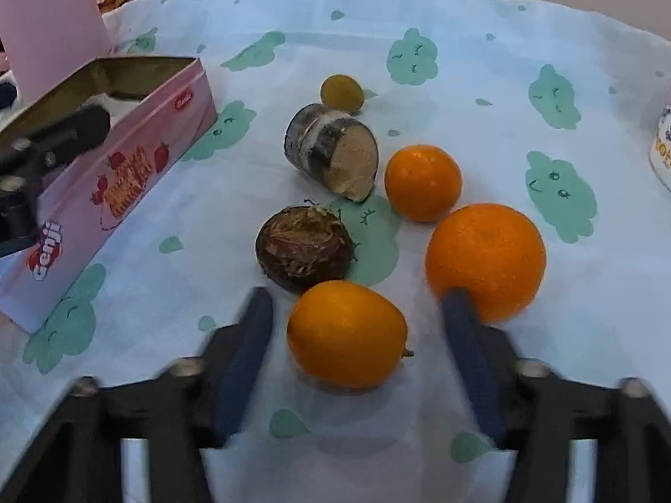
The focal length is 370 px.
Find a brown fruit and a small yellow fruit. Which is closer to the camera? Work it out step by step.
Brown fruit: pixel (303, 248), depth ≈ 14.0 cm
Small yellow fruit: pixel (343, 94), depth ≈ 23.3 cm
Comparison: 14.0 < 23.3
Answer: brown fruit
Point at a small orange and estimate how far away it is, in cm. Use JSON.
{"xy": [345, 341], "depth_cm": 9.9}
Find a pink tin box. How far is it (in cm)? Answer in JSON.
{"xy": [111, 182], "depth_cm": 16.8}
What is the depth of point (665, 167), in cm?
18.8
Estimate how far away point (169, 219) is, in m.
0.180
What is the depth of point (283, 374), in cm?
12.5
